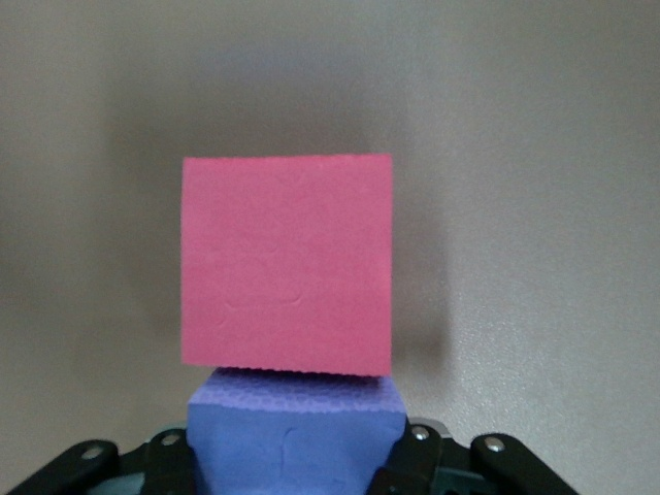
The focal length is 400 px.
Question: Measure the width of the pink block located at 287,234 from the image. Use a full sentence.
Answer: The breadth of the pink block located at 287,234 is about 5.7 cm.

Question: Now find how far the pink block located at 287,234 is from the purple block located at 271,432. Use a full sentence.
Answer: The segment joining the purple block located at 271,432 and the pink block located at 287,234 has a length of 5.2 cm.

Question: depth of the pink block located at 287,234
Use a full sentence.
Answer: The range from the camera to the pink block located at 287,234 is 10.6 cm.

